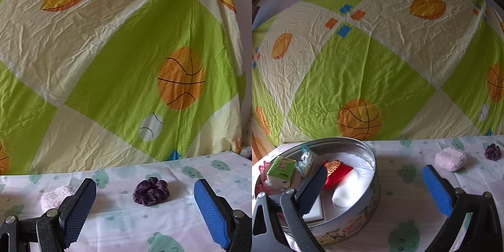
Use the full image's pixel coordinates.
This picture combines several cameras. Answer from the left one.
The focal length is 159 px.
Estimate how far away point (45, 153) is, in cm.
34.5
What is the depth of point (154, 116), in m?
0.388
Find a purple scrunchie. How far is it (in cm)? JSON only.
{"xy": [152, 191], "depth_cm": 26.5}
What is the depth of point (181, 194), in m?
0.284
